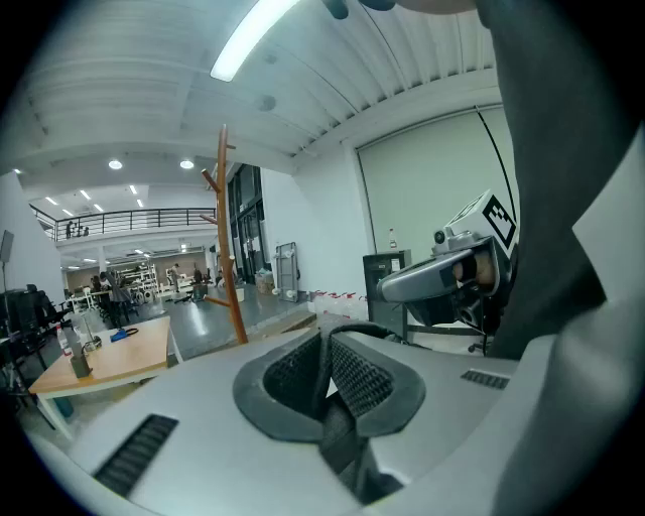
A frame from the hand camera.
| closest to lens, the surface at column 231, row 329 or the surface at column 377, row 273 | the surface at column 377, row 273 |
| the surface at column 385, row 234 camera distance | 1.94 m |
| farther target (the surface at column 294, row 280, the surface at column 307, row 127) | the surface at column 294, row 280 |
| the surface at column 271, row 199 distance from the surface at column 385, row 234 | 2.49 m |
